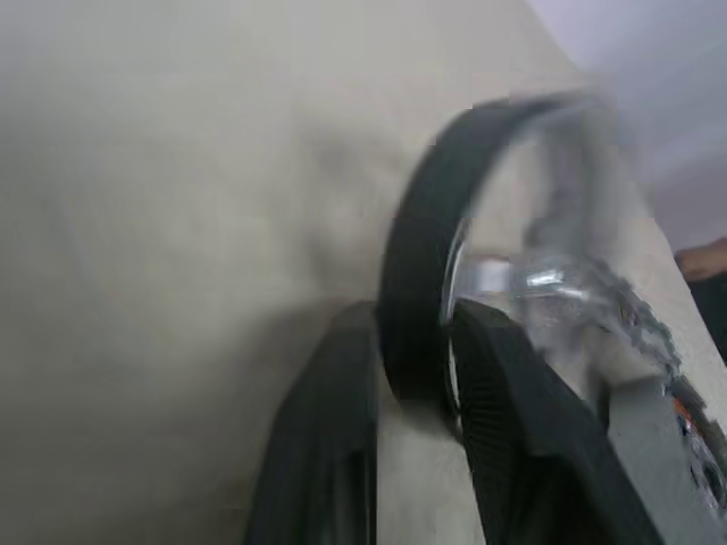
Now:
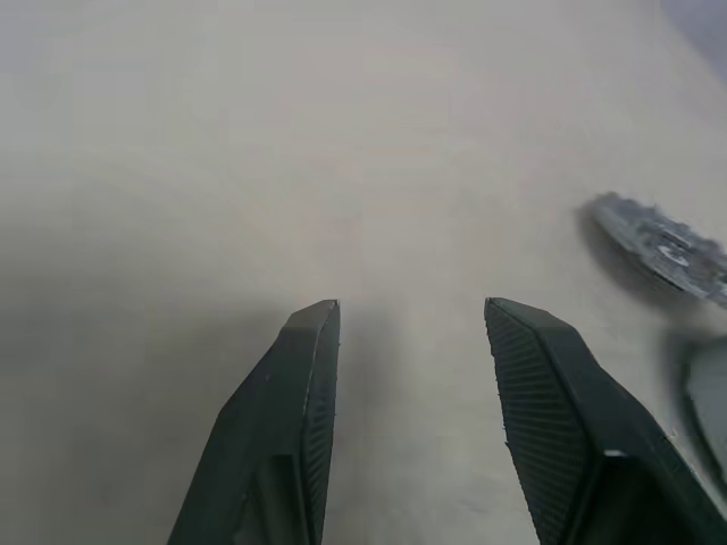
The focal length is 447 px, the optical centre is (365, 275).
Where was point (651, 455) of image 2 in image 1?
on the gripper
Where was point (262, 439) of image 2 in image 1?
on the gripper
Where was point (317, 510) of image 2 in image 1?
on the gripper
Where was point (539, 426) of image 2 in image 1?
on the gripper
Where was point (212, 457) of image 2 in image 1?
on the gripper
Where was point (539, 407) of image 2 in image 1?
on the gripper
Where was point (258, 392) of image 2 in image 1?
on the gripper
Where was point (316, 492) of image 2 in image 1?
on the gripper
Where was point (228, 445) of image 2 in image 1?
on the gripper
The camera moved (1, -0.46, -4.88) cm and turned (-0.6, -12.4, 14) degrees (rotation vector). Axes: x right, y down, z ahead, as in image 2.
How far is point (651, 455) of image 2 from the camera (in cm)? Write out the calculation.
In image 1: it moves with the camera, so can't triangulate
Depth ≈ 5.7 cm
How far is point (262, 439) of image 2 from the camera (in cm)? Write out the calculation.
In image 1: it moves with the camera, so can't triangulate
Depth ≈ 6.0 cm
